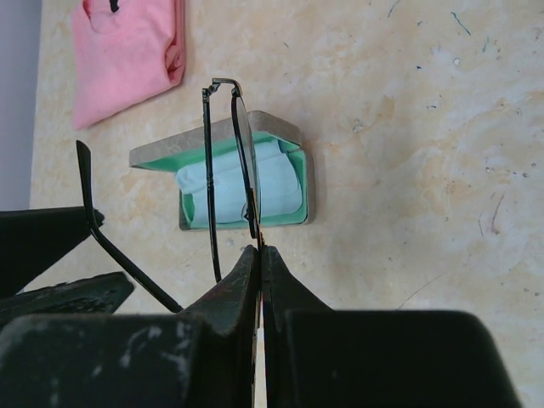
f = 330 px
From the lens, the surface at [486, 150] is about 0.227 meters away.
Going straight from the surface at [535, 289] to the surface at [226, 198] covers 0.263 meters.
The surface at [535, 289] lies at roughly 0.207 meters from the camera.
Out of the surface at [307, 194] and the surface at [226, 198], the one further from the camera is the surface at [226, 198].
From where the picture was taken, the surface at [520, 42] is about 0.220 meters away.
